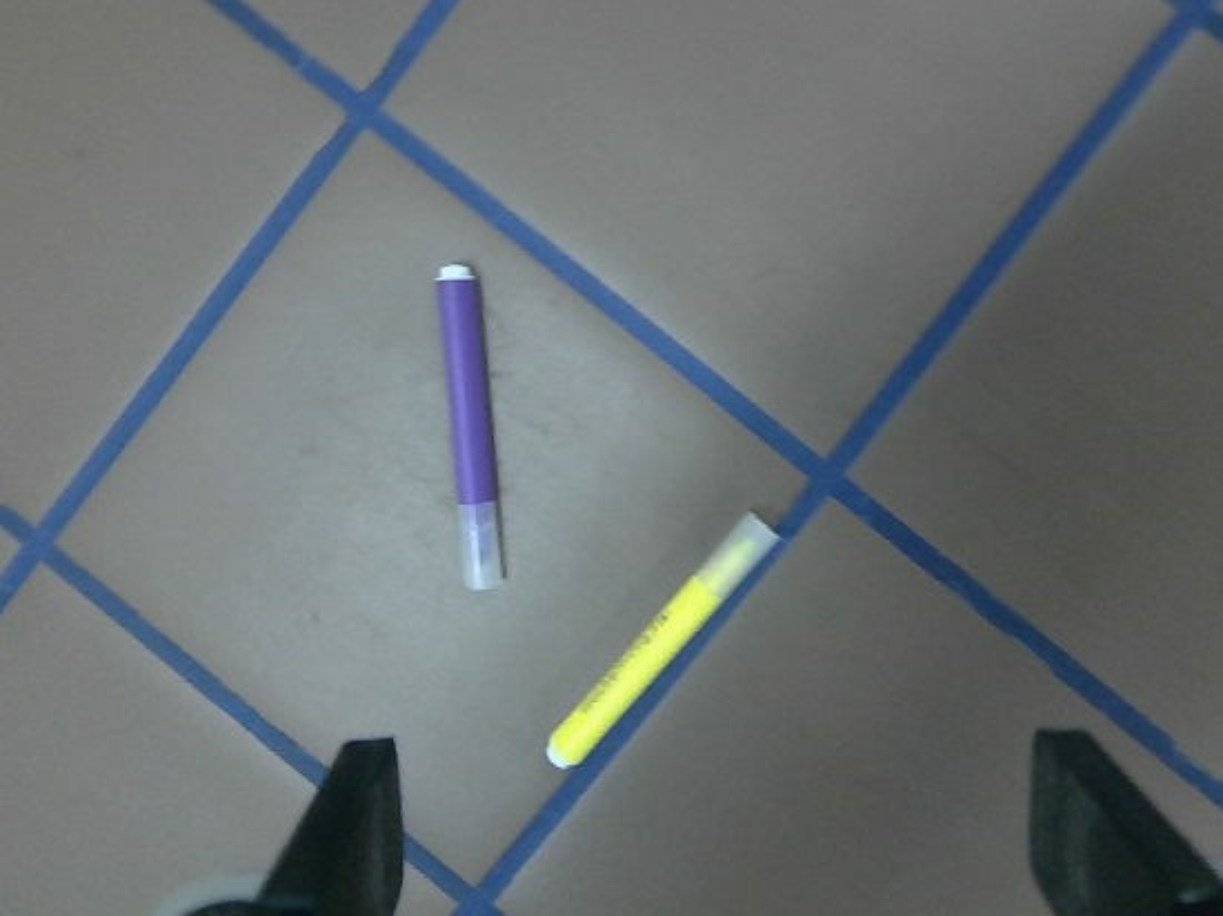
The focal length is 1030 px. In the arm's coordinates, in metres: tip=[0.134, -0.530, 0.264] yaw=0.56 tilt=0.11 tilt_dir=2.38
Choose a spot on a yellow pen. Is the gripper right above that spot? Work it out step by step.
Yellow pen: at (748, 543)
Spot straight below the gripper: (682, 519)
Gap right in the image ≈ 0.027 m
Gap up in the image ≈ -0.009 m
Image right, in the arm's axes = (cos(yaw), sin(yaw)) = (cos(0.56), sin(0.56)) = (0.847, 0.531)
Image up, in the arm's axes = (-sin(yaw), cos(yaw)) = (-0.531, 0.847)
Move = gap right × image right + gap up × image up = 0.027 × (0.847, 0.531) + (-0.009) × (-0.531, 0.847) = (0.028, 0.007) m
New position = tip + move = (0.134, -0.530) + (0.028, 0.007) = (0.162, -0.523) m
Distance to move = √(0.028² + 0.007²) = 0.029 m
Lined up (within 0.02 m)? 0.029 ≥ 0.02, so no
